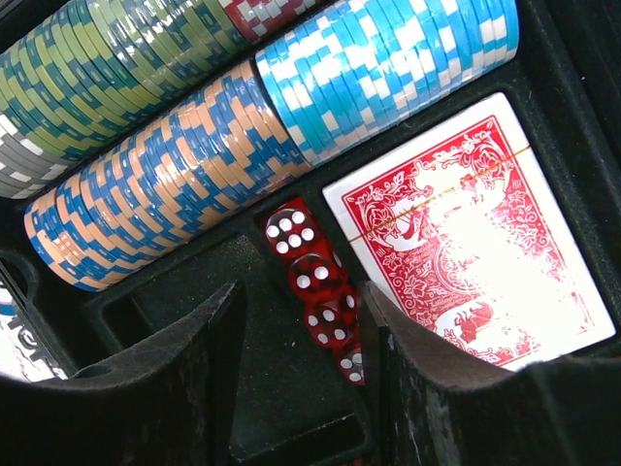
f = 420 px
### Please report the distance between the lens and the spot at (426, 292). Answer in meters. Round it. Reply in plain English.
Looking through the camera, the spot at (426, 292) is about 0.14 meters away.

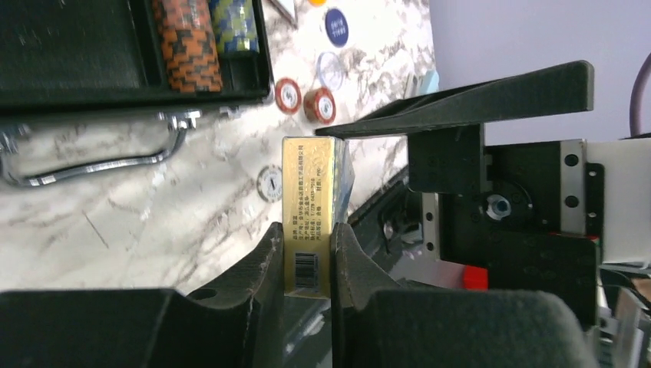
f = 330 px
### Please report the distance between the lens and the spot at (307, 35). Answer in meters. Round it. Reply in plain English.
Looking through the camera, the spot at (307, 35) is about 0.40 meters away.

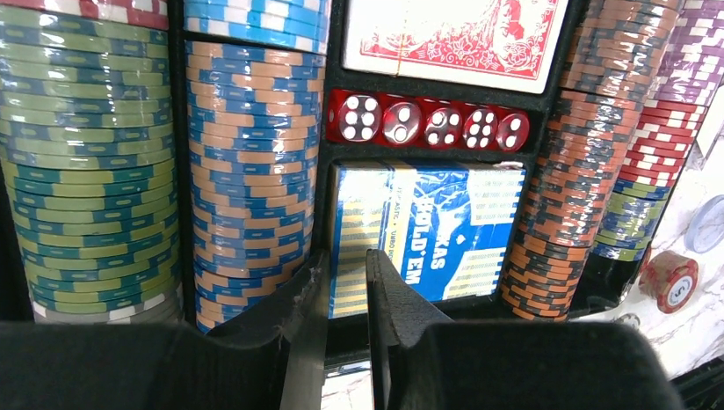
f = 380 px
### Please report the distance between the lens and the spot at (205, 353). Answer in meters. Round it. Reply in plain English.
Looking through the camera, the spot at (205, 353) is about 0.04 meters away.

